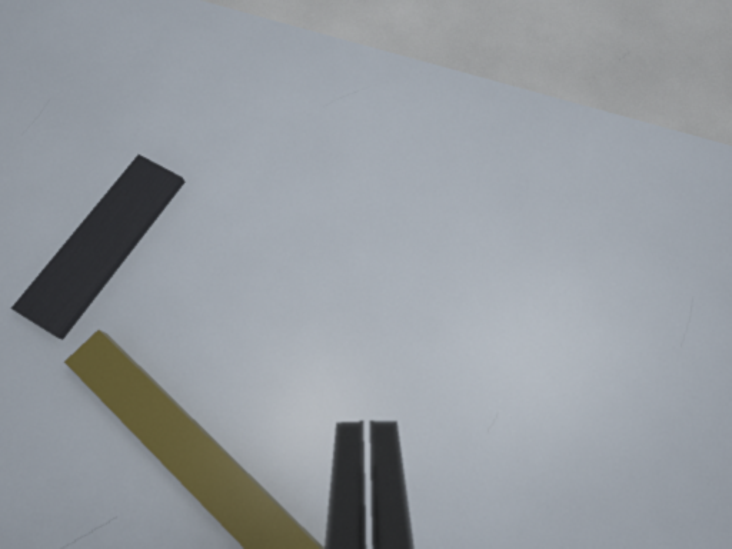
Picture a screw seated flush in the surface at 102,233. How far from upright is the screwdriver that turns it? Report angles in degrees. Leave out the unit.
0
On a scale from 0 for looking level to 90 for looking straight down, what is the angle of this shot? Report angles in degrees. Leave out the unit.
70
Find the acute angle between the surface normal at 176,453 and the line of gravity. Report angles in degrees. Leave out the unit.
0
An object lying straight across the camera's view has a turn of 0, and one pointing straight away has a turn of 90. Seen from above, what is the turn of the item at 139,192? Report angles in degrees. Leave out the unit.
61
